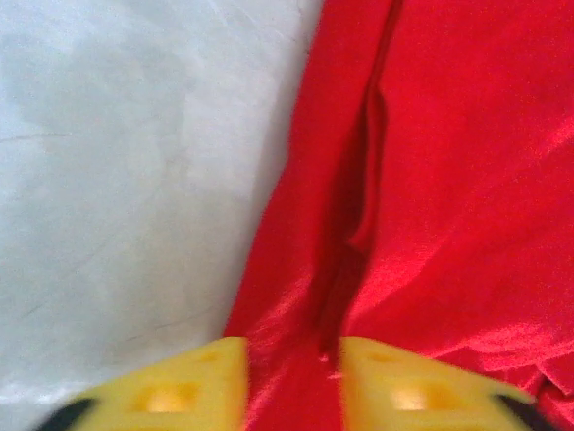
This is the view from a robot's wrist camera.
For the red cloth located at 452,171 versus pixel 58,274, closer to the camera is pixel 58,274.
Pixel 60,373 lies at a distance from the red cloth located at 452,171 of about 11.1 cm.
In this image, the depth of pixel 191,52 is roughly 8.2 cm.
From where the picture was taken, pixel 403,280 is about 10.5 cm away.
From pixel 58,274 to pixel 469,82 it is 11.4 cm.
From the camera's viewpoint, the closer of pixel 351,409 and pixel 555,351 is pixel 351,409.
